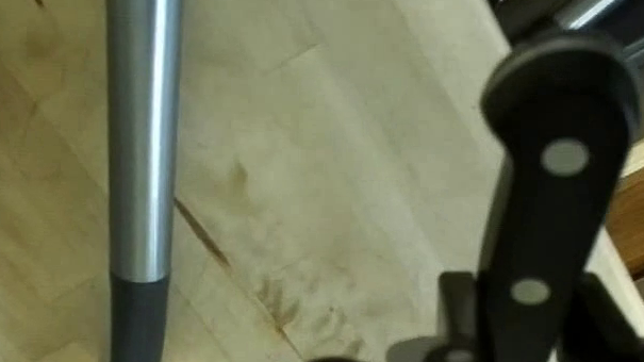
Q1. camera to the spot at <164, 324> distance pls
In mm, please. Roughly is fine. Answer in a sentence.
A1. The depth is 264 mm.

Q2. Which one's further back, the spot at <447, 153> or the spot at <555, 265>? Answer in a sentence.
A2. The spot at <447, 153> lies farther out.

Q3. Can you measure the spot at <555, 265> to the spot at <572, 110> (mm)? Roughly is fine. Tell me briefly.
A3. Around 34 mm.

